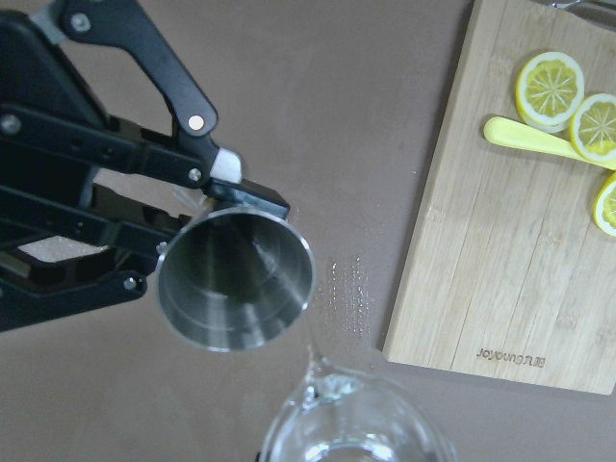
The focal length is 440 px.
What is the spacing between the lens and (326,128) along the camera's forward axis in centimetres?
37.9

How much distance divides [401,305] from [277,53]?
0.796 ft

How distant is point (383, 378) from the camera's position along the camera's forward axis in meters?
0.43

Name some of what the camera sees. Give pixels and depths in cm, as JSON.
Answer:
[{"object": "jigger", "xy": [233, 279], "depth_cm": 20.8}]

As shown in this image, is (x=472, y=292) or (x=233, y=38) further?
(x=472, y=292)

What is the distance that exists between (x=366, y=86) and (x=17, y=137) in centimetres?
29.1

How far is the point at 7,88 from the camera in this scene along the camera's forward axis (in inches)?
5.24

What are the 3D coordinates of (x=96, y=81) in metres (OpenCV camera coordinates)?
(-0.169, -0.118, 0.354)

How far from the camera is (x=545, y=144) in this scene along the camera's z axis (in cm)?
37.5

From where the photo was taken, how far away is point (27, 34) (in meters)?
0.13

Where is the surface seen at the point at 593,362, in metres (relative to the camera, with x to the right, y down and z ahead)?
(0.278, 0.130, 0.433)

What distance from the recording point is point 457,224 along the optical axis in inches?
15.38

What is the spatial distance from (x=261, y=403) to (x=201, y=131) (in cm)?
33.5

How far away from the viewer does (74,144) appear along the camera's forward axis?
0.14 meters

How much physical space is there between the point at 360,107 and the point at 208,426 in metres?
0.33

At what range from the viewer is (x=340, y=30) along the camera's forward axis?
36.4 centimetres

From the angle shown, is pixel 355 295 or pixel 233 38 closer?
pixel 233 38
